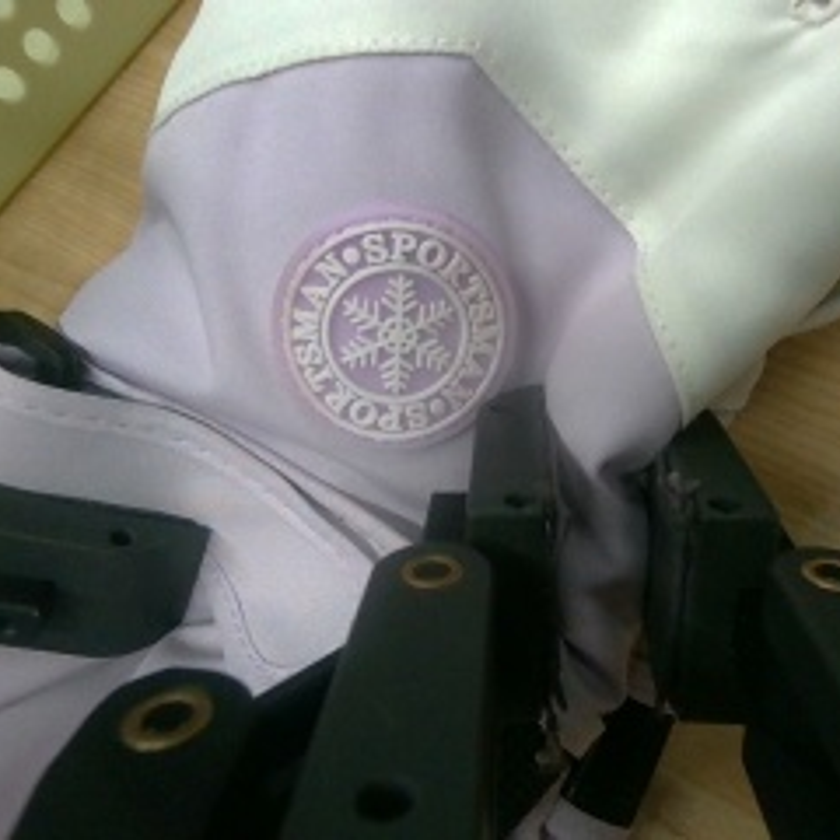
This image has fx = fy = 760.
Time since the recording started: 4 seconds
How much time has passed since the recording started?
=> 4 seconds
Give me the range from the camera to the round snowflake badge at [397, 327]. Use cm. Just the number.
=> 8.9
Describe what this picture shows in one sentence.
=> A soft light purple and whitish fabric item lies on a wood-look surface while black mechanical fingers pinch part of it.
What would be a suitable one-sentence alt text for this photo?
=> Black gripper jaws close around a lavender and pale fabric item bearing a round snowflake emblem.
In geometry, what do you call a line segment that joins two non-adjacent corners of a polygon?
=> It is called a diagonal.
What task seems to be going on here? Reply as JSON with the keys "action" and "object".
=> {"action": "gripping", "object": "lavender and pale fabric item"}
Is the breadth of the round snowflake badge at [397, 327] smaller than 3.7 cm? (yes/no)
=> Yes.
